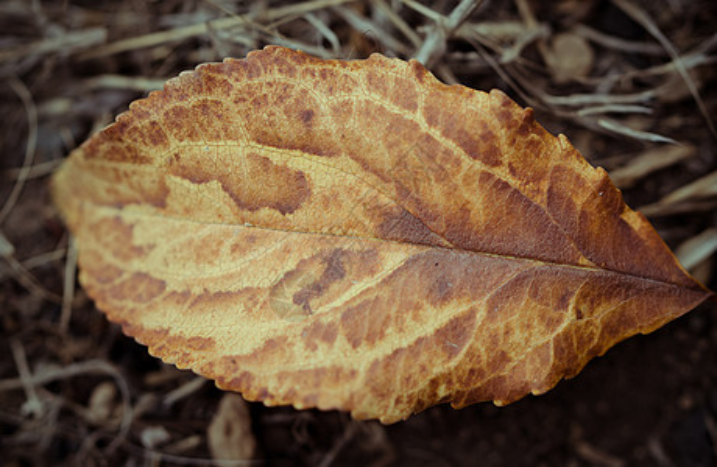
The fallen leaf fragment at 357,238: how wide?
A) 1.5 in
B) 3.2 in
A
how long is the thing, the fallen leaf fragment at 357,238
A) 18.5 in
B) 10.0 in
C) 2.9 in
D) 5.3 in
C
